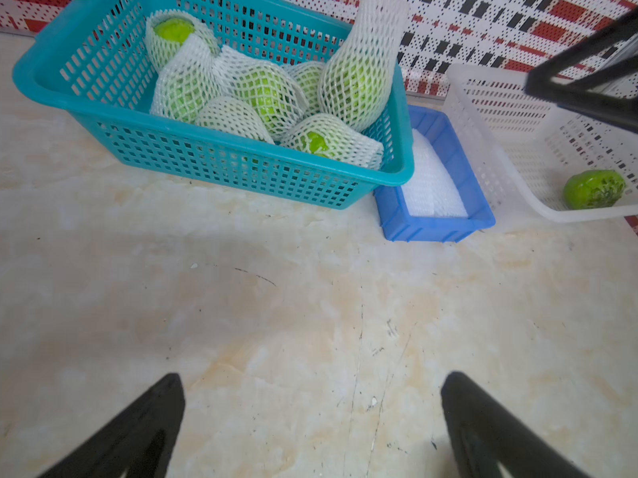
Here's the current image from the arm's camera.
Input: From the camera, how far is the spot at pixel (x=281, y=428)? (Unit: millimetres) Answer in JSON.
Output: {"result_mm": 237}
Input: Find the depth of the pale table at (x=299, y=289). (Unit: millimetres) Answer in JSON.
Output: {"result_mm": 297}
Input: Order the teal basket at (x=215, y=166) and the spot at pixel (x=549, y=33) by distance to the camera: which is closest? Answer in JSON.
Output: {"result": "teal basket at (x=215, y=166)"}
